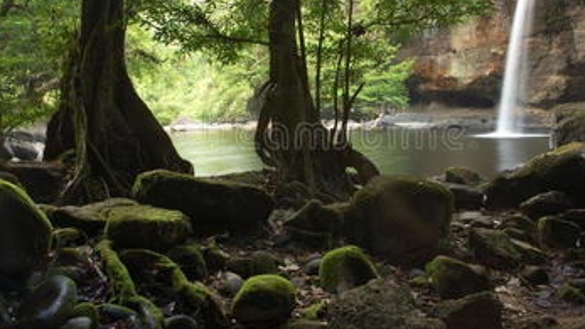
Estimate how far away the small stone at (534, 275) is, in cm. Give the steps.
Endpoints: (520, 276), (549, 276)
Actual size ≈ 27.7 cm
Size in pixels = 549 - 520 = 29 px
Focal length ≈ 430 px
Depth = focal length × actual size / size in pixels = 430 × 27.7 / 29 = 410.7 cm
